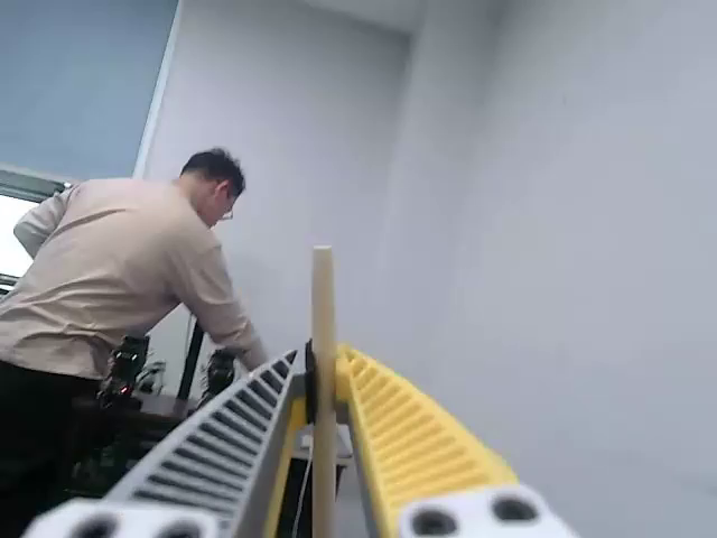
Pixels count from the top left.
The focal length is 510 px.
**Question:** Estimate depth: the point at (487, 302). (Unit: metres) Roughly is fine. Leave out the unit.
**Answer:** 1.4

